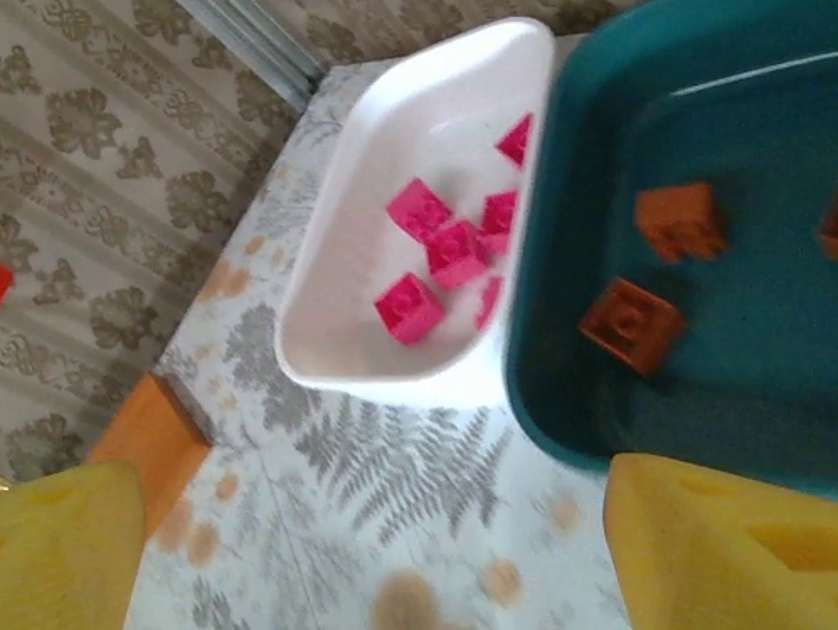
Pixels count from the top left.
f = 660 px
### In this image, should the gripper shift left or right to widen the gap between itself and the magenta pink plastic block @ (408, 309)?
left

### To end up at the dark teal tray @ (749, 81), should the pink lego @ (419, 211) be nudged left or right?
right

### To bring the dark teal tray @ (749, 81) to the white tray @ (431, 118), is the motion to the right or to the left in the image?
left

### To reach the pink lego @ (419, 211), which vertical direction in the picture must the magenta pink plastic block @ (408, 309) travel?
up

